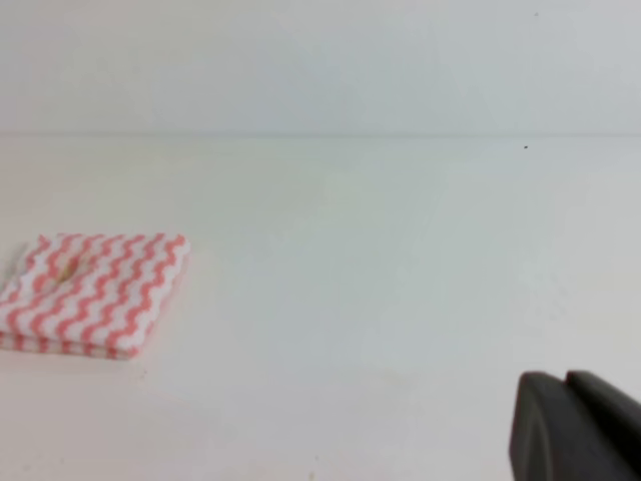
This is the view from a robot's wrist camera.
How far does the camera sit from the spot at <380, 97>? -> From where the picture was taken, the spot at <380, 97> is about 57.0 cm away.
